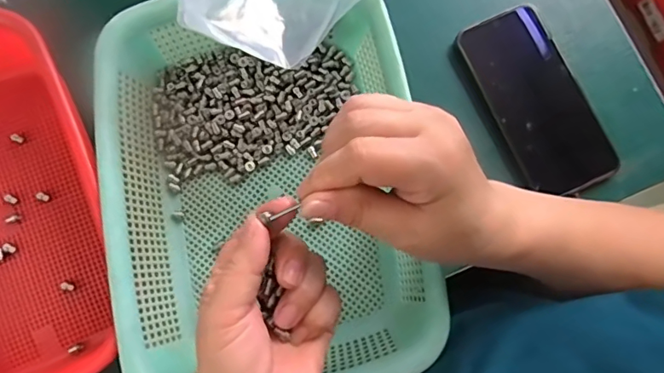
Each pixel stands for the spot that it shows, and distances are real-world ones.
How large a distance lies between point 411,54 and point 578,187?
17.7 centimetres

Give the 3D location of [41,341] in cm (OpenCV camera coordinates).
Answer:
(-23.5, 12.5, 40.4)

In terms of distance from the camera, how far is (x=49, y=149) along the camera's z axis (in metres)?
0.42

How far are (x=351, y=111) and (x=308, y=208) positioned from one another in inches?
2.20

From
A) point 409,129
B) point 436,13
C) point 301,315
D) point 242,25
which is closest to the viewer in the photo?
point 409,129

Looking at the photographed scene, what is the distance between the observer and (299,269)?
287mm

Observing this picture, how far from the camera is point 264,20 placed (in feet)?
1.18

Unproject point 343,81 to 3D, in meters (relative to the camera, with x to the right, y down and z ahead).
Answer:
(0.009, -0.089, 0.424)

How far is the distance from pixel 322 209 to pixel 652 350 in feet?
0.56

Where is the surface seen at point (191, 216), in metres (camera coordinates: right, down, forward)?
(-0.117, 0.025, 0.416)

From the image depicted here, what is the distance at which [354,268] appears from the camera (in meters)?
0.40

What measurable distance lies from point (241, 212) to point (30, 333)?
0.642 feet

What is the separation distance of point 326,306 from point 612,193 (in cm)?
27.3

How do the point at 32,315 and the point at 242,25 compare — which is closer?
the point at 242,25

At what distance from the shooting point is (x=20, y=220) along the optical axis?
41.4 centimetres

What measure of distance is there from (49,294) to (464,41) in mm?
406

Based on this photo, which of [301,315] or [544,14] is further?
[544,14]

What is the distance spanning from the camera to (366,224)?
0.26 meters

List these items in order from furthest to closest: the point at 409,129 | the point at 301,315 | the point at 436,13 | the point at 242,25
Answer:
the point at 436,13 > the point at 242,25 > the point at 301,315 > the point at 409,129

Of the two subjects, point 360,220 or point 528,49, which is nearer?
point 360,220

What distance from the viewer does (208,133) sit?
0.41 metres

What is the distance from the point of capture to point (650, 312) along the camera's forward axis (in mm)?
290

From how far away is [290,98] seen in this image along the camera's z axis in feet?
1.38
